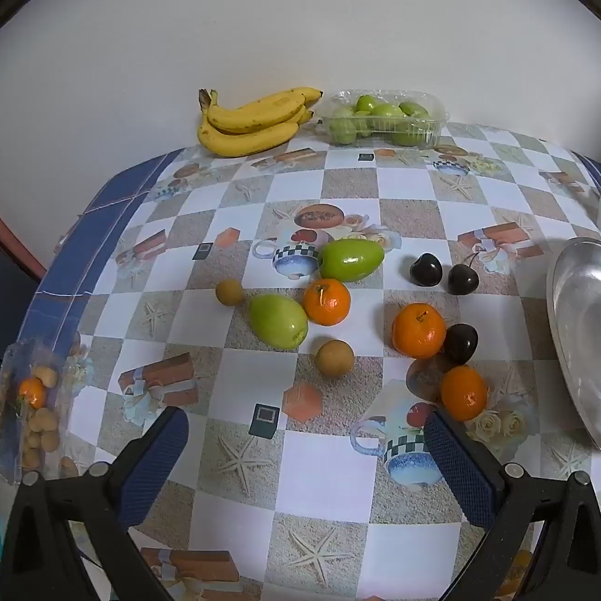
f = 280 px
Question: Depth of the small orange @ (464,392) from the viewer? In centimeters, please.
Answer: ~15.5cm

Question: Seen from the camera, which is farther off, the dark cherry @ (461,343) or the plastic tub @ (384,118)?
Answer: the plastic tub

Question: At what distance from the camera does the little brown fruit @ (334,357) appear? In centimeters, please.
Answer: ~19.4cm

